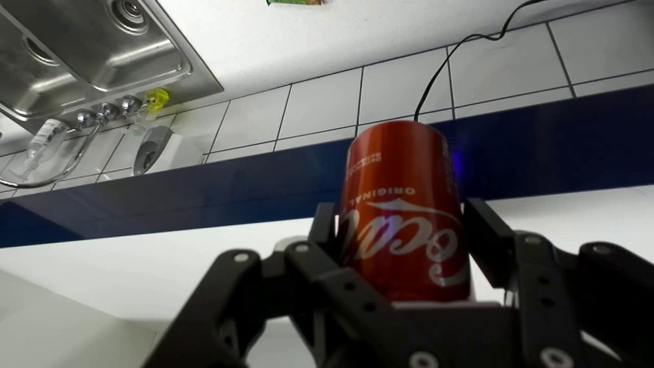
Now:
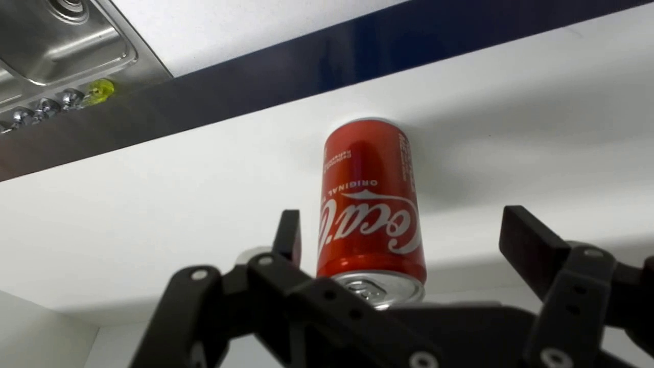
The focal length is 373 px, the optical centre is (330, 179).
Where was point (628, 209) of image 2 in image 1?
out of view
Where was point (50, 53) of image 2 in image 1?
[112, 60]
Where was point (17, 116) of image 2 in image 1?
[81, 117]
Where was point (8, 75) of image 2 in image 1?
[72, 79]
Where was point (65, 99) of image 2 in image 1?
[124, 105]
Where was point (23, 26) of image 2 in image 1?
[90, 35]
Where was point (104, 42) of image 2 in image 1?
[161, 52]
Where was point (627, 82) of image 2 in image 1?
out of view
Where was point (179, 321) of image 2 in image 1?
on the gripper
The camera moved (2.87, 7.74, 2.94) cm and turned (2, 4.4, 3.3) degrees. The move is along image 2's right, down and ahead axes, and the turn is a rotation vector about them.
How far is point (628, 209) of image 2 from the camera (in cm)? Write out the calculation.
Same point in image 1: out of view, so can't triangulate
Estimated depth ≈ 29.4 cm
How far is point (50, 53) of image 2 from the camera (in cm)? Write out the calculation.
Same point in image 1: (112, 60)
Lens distortion: small
Without the rotation = (112, 60) rotated by (-2, -4.4, -3.3) degrees = (68, 83)
Shift in y = 83 - 53 = 30 px
Pixels from centre = 83 - 179 = -96 px
Depth = (focal length × move down - pixels from centre × move ahead) / shift = (373 × 7.74 - (-96) × 2.94) / 30 = (2887.02 - (-282.24)) / 30 = 3169.26 / 30 = 105.6 cm
